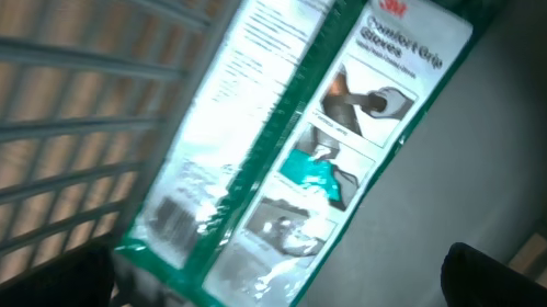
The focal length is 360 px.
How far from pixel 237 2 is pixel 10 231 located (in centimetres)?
18.1

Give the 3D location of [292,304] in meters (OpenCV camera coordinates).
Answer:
(0.013, 0.103, 0.249)

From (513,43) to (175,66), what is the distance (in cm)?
19.9

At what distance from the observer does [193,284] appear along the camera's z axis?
0.26 metres

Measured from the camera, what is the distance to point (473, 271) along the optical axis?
0.08 metres

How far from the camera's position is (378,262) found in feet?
0.76

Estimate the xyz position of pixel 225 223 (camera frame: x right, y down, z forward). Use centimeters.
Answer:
(-3.3, 4.8, 24.8)

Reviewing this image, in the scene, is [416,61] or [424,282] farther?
[424,282]

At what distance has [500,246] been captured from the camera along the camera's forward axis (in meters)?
0.21

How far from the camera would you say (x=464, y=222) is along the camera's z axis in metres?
0.22

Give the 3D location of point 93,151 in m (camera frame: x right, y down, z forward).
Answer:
(-0.103, -0.001, 0.204)

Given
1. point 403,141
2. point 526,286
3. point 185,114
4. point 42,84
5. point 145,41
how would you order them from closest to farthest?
point 526,286 → point 42,84 → point 145,41 → point 403,141 → point 185,114

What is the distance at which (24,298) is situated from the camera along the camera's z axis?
69 millimetres

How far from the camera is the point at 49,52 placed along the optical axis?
143 mm

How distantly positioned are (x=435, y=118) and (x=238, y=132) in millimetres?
122

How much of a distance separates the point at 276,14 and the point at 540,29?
0.15 metres

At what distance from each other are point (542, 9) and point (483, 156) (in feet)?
0.28

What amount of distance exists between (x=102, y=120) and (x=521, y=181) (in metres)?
0.24

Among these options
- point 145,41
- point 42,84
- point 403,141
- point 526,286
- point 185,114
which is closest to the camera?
point 526,286

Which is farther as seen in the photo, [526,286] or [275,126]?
[275,126]

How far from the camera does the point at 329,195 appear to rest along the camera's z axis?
8.95 inches

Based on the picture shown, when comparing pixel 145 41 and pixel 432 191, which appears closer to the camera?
pixel 145 41

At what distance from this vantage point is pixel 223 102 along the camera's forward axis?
23.4 cm
